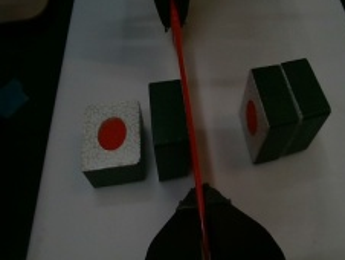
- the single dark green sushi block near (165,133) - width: 0.7 inches
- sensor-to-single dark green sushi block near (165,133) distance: 4.9 inches
